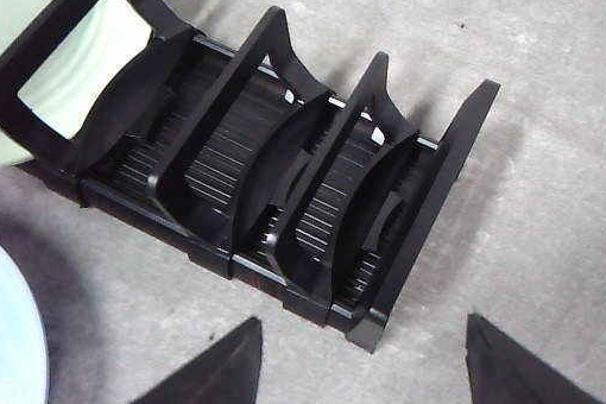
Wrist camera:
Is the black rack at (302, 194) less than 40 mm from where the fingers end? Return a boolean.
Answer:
false
